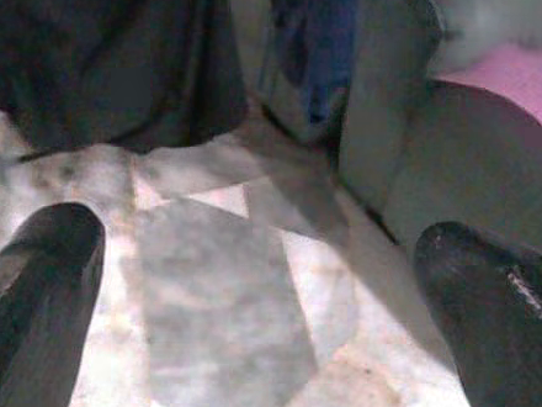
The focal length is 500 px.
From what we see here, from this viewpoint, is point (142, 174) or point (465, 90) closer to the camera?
point (465, 90)

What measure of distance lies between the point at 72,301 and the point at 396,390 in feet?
2.902

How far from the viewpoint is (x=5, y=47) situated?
0.530m

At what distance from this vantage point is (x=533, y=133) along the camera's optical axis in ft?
2.323

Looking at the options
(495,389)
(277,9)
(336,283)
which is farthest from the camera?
(336,283)

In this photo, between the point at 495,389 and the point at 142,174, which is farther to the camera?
the point at 142,174

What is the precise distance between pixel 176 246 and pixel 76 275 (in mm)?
922

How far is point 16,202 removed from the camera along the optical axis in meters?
0.980

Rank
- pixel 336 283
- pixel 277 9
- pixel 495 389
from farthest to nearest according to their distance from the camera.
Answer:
1. pixel 336 283
2. pixel 277 9
3. pixel 495 389

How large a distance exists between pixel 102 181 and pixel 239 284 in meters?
0.382

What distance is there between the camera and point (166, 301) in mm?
897

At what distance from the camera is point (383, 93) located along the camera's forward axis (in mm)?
915

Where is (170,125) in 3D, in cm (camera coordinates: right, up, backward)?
(-12.3, 9.5, -60.5)

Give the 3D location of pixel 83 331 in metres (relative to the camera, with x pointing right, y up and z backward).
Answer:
(-0.034, -0.023, -0.088)

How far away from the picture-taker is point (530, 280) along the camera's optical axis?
7.5 centimetres

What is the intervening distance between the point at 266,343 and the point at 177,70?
51.7 cm

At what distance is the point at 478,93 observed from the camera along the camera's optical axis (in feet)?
2.493

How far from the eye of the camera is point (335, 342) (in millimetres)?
910

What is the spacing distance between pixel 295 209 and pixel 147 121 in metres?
0.572

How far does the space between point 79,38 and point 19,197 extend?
58.6cm

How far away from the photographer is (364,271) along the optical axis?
1.030m

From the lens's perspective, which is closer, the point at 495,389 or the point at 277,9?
the point at 495,389

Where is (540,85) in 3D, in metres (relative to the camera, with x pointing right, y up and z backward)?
(0.403, 0.177, -0.787)
